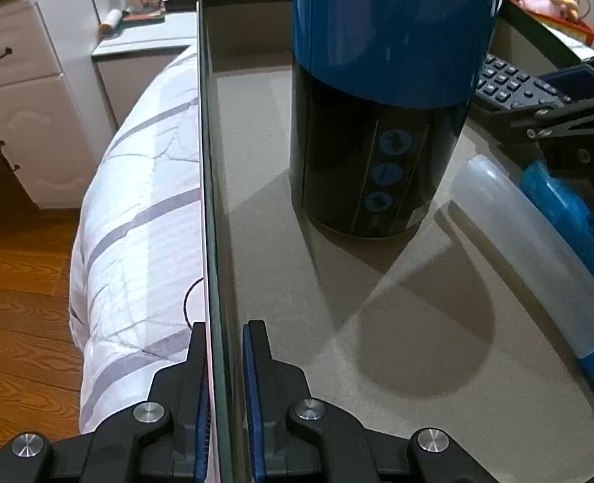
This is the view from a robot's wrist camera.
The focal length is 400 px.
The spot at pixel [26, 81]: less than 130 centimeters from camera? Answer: yep
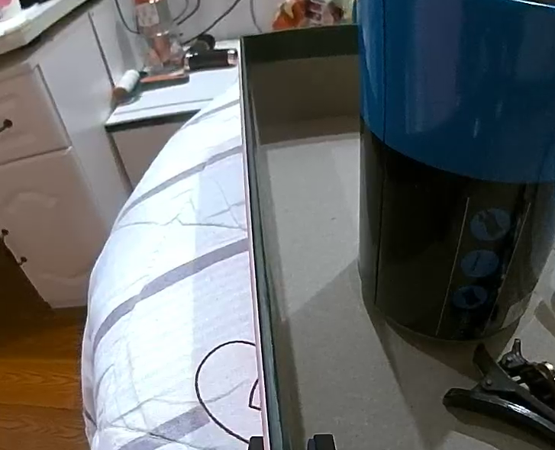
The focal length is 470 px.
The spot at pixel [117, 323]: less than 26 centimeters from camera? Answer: yep
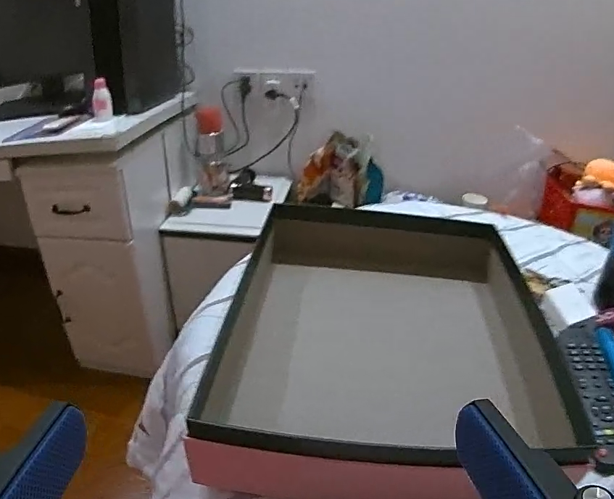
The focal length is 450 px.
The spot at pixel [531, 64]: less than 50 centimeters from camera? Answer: nope
